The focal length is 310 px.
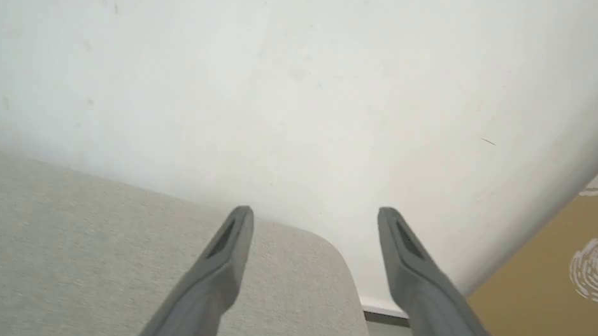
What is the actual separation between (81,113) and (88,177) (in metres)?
0.176

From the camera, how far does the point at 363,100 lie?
20.07 inches

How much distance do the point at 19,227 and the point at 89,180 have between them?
0.097 m

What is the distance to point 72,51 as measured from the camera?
18.14 inches

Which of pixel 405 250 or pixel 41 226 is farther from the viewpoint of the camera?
pixel 41 226

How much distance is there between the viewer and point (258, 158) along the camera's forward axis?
573 mm

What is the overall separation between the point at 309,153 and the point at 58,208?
0.364 meters

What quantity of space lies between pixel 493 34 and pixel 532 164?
0.292 metres

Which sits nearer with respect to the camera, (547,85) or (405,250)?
(405,250)

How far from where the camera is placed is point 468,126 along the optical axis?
540mm

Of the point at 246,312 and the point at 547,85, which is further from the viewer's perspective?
the point at 547,85

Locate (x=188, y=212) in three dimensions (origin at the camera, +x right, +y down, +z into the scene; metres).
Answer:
(-0.141, 0.057, 0.406)

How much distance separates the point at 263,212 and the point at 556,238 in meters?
0.582

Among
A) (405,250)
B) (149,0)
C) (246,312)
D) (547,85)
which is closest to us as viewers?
(405,250)

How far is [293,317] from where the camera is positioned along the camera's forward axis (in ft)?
1.095

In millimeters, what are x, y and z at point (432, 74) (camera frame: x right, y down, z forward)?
(211, -149, 486)

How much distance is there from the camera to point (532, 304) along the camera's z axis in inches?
23.56

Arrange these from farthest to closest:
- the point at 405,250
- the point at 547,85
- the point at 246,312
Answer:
the point at 547,85
the point at 246,312
the point at 405,250

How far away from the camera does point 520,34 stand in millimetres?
455

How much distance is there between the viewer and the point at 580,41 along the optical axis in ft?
1.512

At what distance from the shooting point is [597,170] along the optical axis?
0.606 meters

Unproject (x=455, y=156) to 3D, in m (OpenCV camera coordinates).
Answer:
(0.295, -0.021, 0.577)

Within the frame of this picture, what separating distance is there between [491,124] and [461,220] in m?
0.238
